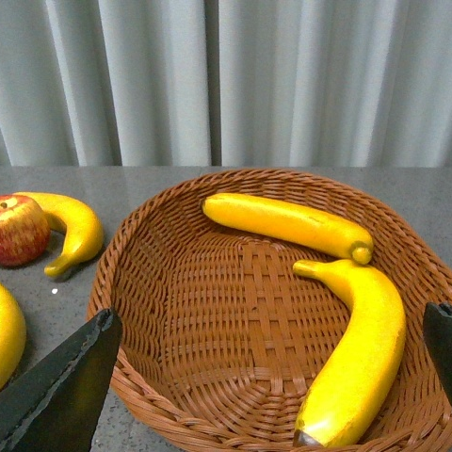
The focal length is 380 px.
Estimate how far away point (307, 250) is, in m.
0.394
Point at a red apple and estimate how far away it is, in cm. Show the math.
Pixel: (8, 223)
Endpoints: (0, 196), (20, 265)
Size in pixels = √((20 − 0)² + (265 − 196)²) = 72 px
Physical size ≈ 7.4 cm
Distance from the camera = focal length × physical size / size in pixels = 380 × 7.4 / 72 = 39.1 cm
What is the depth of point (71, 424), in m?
0.076
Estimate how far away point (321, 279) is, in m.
0.336
